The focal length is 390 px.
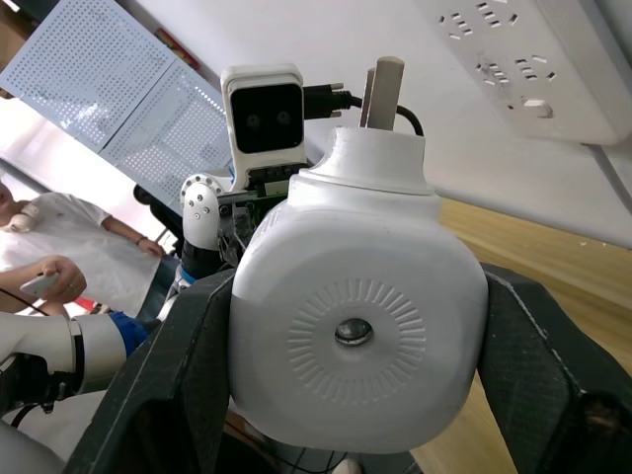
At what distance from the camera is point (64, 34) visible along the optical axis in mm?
1193

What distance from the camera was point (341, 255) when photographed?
0.079m

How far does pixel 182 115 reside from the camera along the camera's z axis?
1.325m

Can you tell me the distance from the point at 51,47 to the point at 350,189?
152.7cm

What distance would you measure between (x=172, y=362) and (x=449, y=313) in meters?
0.055

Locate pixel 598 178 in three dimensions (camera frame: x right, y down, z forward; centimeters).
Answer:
(22.3, -4.7, 30.3)

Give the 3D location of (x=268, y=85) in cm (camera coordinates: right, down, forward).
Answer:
(-2.9, -8.5, 21.5)

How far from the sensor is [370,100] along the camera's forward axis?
92 millimetres

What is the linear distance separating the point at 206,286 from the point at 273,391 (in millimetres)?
28

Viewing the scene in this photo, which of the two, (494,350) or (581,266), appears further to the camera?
(581,266)

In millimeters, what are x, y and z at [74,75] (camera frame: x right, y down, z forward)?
(-802, -531, 1235)

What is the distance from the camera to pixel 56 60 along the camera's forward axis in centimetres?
121.3

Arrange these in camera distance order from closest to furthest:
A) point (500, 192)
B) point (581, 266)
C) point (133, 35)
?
point (581, 266), point (500, 192), point (133, 35)

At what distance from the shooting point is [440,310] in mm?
81

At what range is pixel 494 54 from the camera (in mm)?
231

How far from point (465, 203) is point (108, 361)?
0.487 metres

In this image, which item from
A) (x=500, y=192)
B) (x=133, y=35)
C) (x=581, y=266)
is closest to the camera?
(x=581, y=266)

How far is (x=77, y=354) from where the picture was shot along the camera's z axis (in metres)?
0.328

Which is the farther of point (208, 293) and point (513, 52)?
point (513, 52)

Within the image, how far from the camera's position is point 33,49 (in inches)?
46.94

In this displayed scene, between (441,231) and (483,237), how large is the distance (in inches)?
17.79
